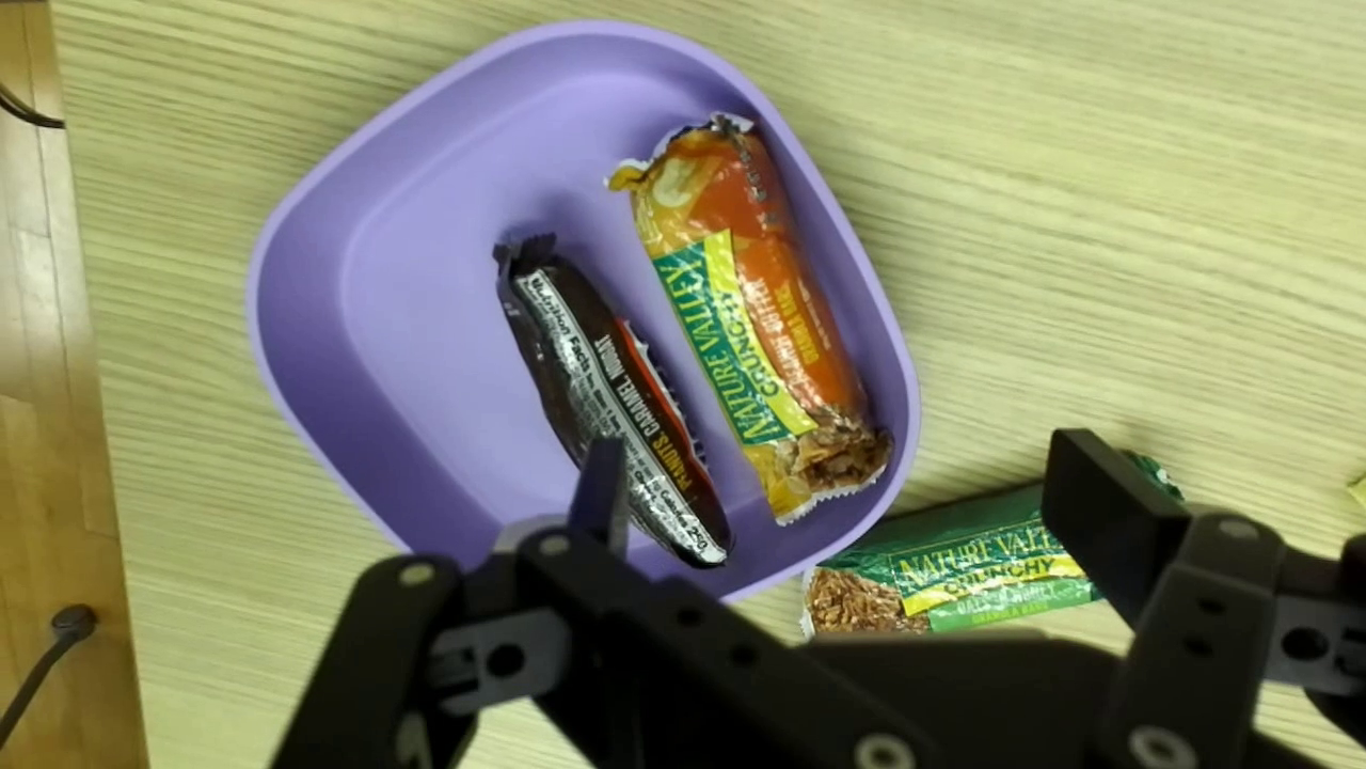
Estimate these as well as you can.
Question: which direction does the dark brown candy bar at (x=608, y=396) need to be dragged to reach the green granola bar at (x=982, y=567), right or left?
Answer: Right

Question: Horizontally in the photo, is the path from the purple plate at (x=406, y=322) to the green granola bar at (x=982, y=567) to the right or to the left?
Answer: Right

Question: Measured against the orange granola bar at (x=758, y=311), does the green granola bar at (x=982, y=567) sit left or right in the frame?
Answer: Right

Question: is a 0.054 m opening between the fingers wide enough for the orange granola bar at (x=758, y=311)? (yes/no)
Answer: Yes

